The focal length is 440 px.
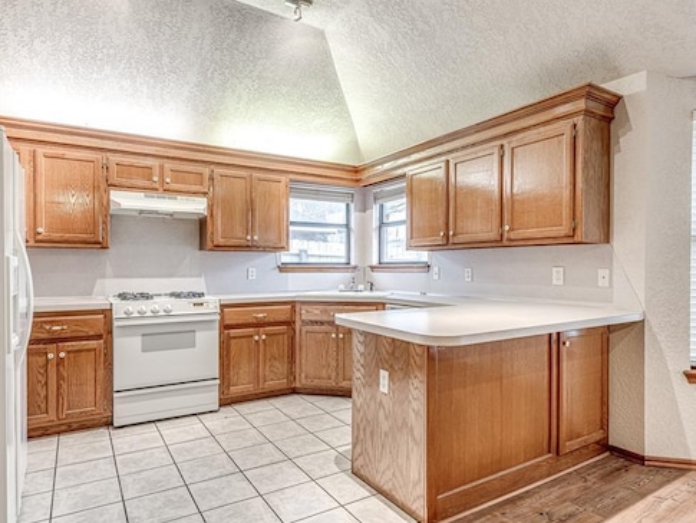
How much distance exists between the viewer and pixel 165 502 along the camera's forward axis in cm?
228

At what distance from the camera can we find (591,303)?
3008mm

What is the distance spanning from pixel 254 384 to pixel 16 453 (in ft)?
7.14

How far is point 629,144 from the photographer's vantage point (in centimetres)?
287

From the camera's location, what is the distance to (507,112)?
317 cm

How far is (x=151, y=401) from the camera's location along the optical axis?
138 inches

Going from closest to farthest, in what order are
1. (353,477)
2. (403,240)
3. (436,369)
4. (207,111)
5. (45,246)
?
(436,369) → (353,477) → (45,246) → (207,111) → (403,240)

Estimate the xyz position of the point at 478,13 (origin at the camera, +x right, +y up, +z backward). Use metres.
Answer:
(0.88, 1.66, -3.07)

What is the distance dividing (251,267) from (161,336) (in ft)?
4.34

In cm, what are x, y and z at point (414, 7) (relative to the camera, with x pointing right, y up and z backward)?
(48, 183, -329)

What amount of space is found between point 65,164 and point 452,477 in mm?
3571

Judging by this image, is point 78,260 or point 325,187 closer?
point 78,260

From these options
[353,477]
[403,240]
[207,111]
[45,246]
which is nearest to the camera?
[353,477]

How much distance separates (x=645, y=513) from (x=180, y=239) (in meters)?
4.03

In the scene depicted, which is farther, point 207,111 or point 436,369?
point 207,111

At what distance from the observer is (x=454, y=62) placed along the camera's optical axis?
139 inches

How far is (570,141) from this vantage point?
2.85 m

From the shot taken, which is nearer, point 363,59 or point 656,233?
point 656,233

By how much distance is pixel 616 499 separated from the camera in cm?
232

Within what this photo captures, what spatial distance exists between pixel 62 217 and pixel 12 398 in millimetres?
2085

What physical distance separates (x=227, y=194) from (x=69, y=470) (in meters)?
2.52

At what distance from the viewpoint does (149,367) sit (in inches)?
137

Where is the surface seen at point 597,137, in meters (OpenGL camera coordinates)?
(1.60, 0.79, -2.89)
